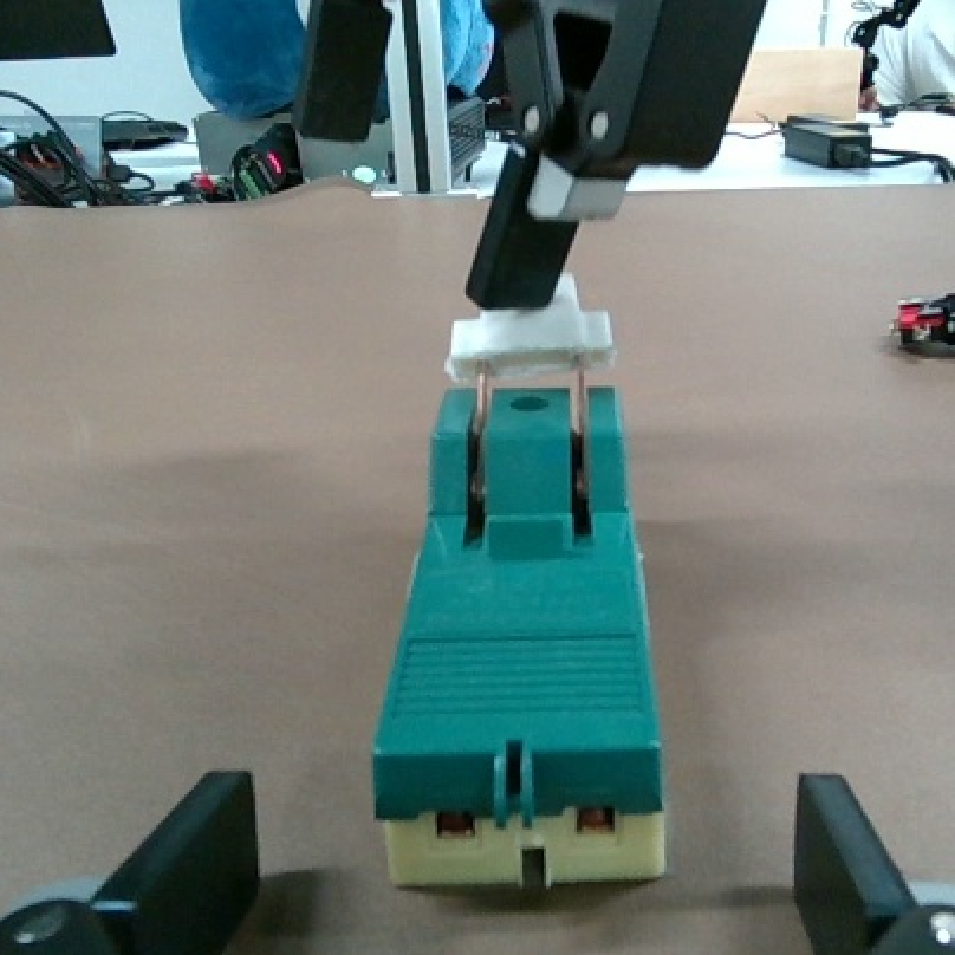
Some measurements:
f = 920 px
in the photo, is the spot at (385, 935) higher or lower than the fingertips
In the photo, the spot at (385, 935) appears lower than the fingertips.

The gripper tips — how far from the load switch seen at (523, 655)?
The load switch seen at (523, 655) lies roughly 1.4 inches from the fingertips.

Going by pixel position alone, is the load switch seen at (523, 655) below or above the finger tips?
In the image, the load switch seen at (523, 655) is above the finger tips.

